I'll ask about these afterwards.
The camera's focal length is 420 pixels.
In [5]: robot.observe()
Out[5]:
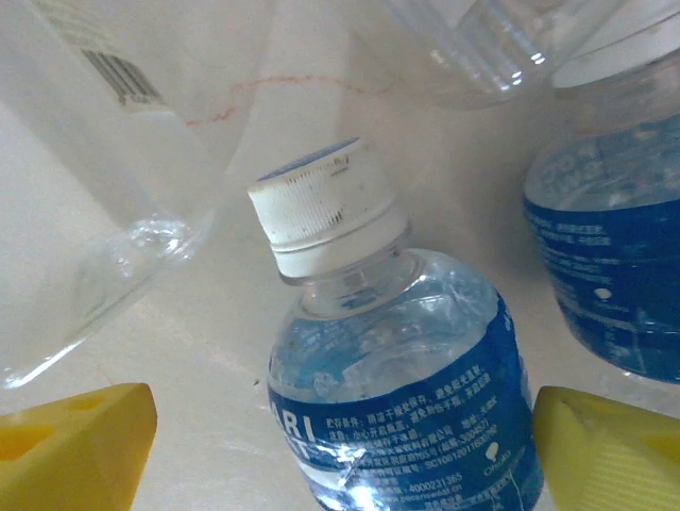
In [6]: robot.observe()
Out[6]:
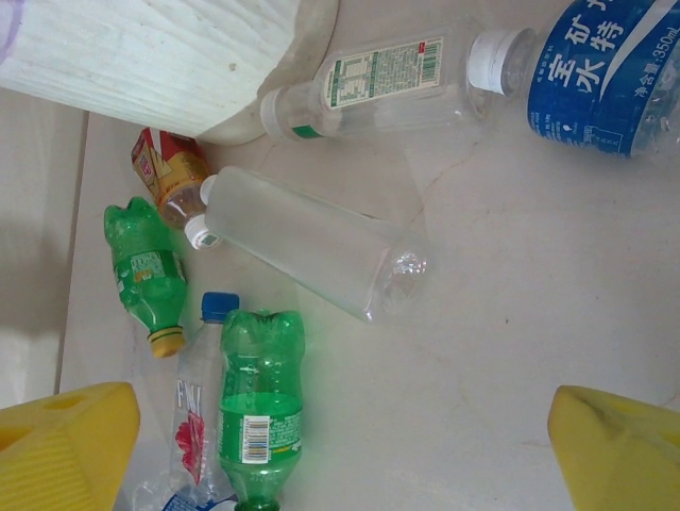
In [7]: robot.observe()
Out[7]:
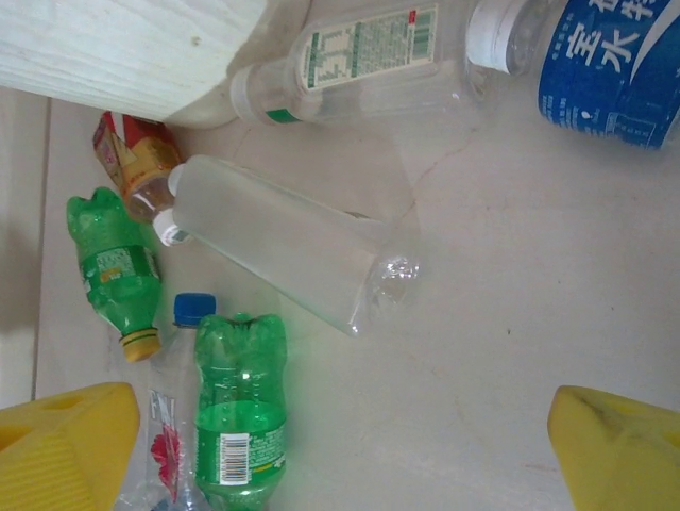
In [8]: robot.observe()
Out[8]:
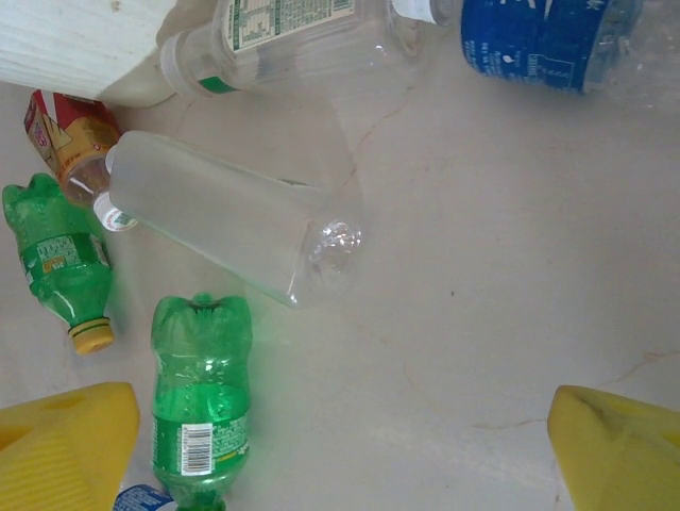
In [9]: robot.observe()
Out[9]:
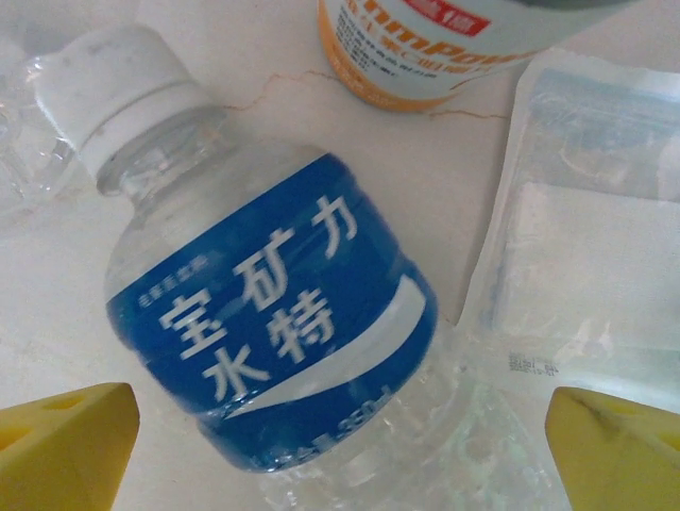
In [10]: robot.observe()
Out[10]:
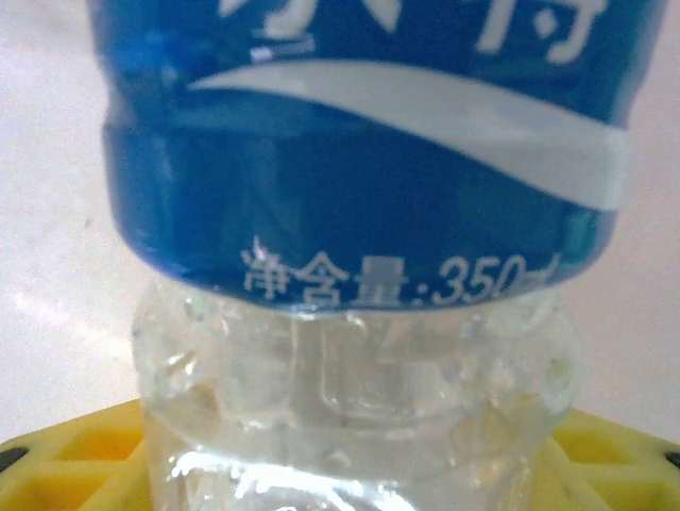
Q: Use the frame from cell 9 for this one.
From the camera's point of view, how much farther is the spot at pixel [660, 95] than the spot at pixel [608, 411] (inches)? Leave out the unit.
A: 2.0
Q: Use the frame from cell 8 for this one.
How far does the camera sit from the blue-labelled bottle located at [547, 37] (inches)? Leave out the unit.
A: 5.4
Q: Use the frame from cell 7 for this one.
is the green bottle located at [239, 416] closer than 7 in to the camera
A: No
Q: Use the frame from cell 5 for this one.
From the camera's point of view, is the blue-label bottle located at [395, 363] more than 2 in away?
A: Yes
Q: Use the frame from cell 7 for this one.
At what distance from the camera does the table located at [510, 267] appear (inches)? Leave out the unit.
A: 8.4
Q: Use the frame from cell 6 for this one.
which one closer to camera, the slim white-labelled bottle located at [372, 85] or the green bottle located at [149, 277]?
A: slim white-labelled bottle
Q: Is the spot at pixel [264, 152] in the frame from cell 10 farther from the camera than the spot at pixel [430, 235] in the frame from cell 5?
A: No
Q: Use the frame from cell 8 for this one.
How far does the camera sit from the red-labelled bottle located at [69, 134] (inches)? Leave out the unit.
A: 12.4
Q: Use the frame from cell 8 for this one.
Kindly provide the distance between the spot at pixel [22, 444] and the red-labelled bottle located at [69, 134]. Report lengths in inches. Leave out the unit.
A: 12.5
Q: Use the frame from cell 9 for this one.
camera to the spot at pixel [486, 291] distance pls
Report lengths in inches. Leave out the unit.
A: 5.5
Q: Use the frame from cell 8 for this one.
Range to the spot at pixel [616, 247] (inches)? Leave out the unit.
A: 6.8
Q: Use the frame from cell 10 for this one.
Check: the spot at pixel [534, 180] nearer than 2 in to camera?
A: No
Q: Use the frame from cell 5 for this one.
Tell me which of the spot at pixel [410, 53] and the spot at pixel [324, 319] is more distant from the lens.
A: spot at pixel [410, 53]
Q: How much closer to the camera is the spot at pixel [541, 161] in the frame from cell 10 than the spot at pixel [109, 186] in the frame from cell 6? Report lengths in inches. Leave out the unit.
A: 18.0
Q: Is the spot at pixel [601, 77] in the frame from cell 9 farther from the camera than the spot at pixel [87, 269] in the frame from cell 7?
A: No
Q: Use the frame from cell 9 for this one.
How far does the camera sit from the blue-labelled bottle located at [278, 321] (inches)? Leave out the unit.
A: 2.9
